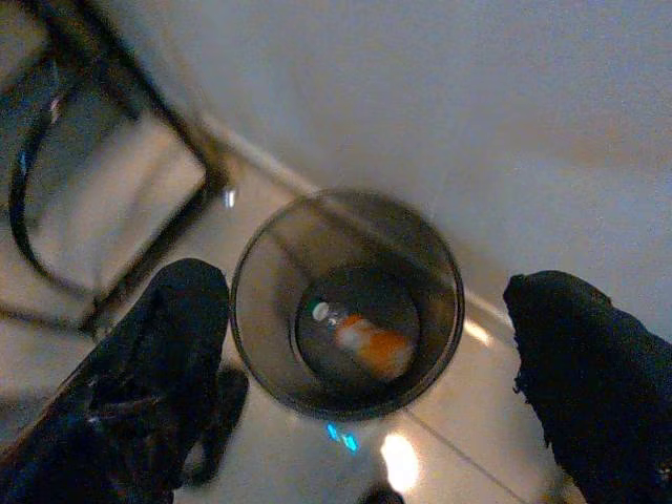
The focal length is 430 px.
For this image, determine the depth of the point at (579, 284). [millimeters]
88 mm
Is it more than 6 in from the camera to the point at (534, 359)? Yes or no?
no
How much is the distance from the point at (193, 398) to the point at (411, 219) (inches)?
16.1 in
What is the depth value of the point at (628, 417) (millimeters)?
64 mm
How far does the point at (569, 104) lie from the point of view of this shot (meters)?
0.234 m
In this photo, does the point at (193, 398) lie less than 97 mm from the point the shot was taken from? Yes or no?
yes
